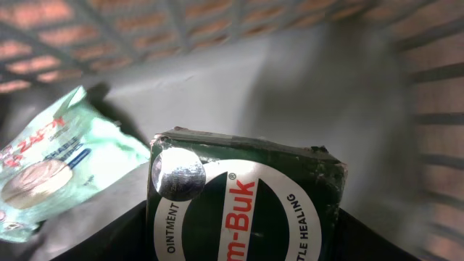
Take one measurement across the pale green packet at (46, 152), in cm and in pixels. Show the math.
True size ≈ 6.7 cm
Edges: (28, 124), (80, 202)
Size in the image = √((80 - 28)² + (202 - 124)²) = 94 px
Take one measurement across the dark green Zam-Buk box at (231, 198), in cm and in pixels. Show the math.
True size ≈ 5.9 cm
Edges: (148, 192), (337, 207)
Size in the image = √((337 - 148)² + (207 - 192)²) = 190 px
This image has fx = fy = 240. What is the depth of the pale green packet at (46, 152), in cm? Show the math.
Depth = focal length × true size / size in the image = 240 × 6.7 / 94 = 17.1 cm
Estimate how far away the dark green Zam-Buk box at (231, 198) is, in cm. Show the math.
Depth = focal length × true size / size in the image = 240 × 5.9 / 190 = 7.5 cm
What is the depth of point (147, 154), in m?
0.193
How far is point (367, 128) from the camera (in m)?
0.210
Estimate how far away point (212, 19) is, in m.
0.140
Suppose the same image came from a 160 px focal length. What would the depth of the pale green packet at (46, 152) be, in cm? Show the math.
Depth = focal length × true size / size in the image = 160 × 6.7 / 94 = 11.4 cm
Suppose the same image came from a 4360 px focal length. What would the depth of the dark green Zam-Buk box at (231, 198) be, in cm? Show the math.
Depth = focal length × true size / size in the image = 4360 × 5.9 / 190 = 135.4 cm
